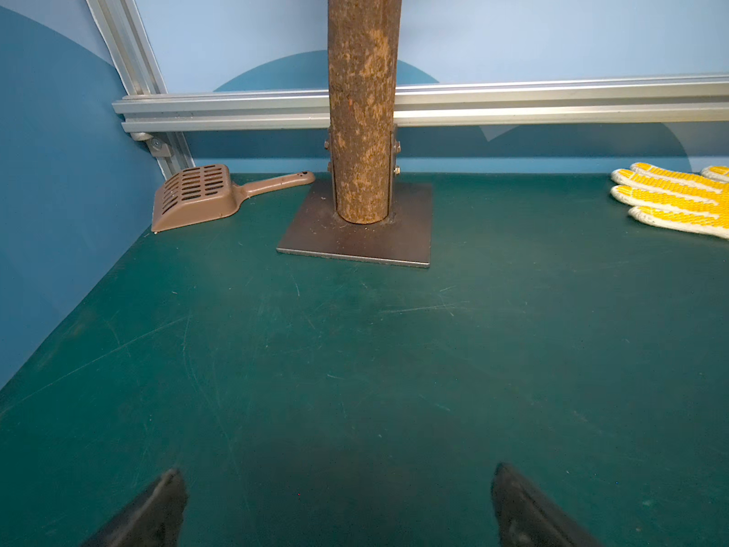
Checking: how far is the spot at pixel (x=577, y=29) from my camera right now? 34.1cm
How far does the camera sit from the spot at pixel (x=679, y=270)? 27.9cm
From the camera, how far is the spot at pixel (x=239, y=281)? 26.9cm
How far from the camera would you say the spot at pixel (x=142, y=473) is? 16.3cm
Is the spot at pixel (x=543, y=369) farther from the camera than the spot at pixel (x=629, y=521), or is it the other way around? the spot at pixel (x=543, y=369)
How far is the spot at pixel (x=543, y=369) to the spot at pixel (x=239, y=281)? 24.4cm
